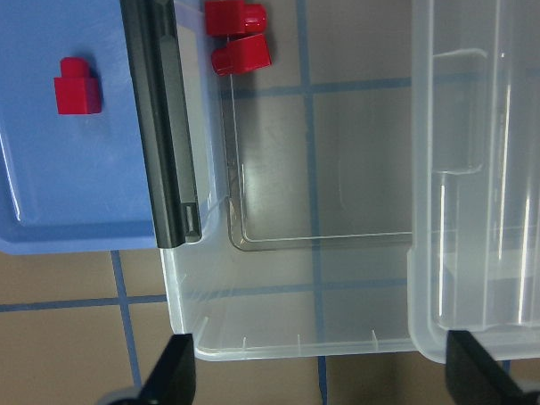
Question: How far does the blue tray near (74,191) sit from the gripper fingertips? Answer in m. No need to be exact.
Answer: 0.40 metres

